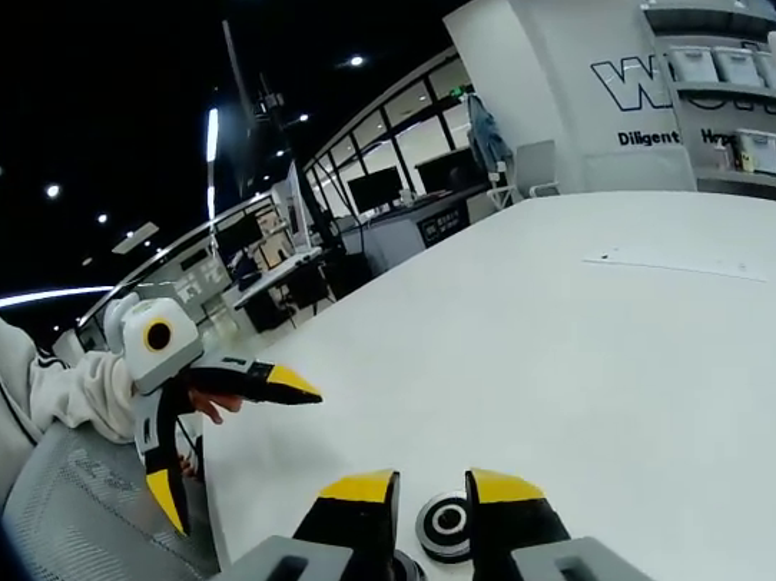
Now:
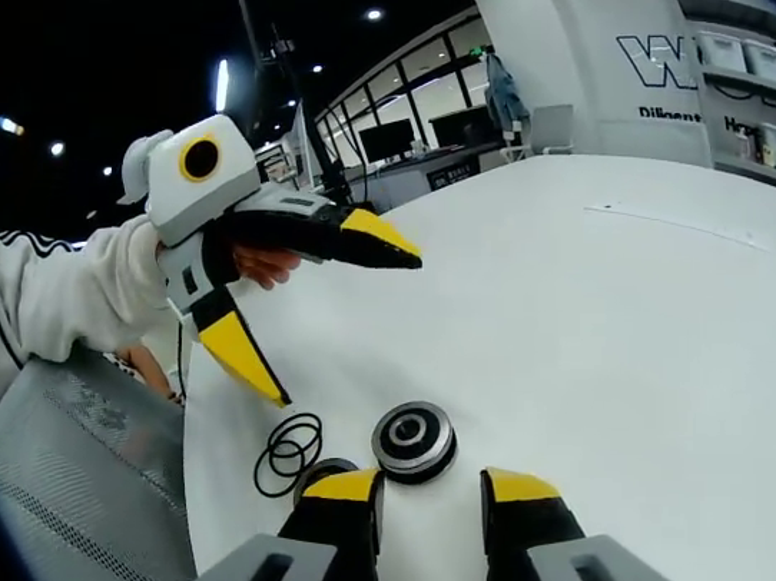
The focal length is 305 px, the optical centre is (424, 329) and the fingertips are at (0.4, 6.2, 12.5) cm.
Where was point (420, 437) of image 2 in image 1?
[460, 527]
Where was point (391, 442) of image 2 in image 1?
[434, 530]
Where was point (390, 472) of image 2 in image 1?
[432, 553]
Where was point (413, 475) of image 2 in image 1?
[455, 556]
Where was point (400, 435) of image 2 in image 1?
[442, 524]
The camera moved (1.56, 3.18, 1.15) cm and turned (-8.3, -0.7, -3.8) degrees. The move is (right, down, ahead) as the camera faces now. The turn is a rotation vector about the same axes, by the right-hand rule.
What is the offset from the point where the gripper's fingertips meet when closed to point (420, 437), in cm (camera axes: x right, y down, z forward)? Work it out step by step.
In image 1: (460, 527)
Lens distortion: too large to triangulate
Estimated depth ≈ 13.5 cm
Right of the camera ≈ -0.2 cm
Down from the camera ≈ 5.0 cm
From the fingertips = (right, down, depth) - fingertips = (-0.2, 5.0, 13.5) - (0.4, 6.2, 12.5) = (-0.6, -1.2, 1.0) cm
If I closed now, would that point be between the fingertips? maybe
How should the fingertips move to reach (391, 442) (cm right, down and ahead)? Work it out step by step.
In image 1: (434, 530)
Lens distortion: significant, but it mostly cancels in the depth
Without the rotation = (434, 530) rotated by (8.3, 0.7, 3.8) degrees = (426, 472)
Disparity in x = 426 - 391 = 35 px
Pixels from centre = 426 - 424 = 2 px
Depth = (focal length · move right - pixels from centre · move ahead) / disparity = (305 · 1.56 - 2 · 1.15) / 35 = (475.8 - 2.3) / 35 = 473.5 / 35 = 13.5 cm
Right of the camera ≈ -1.5 cm
Down from the camera ≈ 5.3 cm
From the fingertips = (right, down, depth) - fingertips = (-1.5, 5.3, 13.5) - (0.4, 6.2, 12.5) = (-1.9, -0.9, 1.0) cm
If I closed now, would that point be between the fingertips? maybe
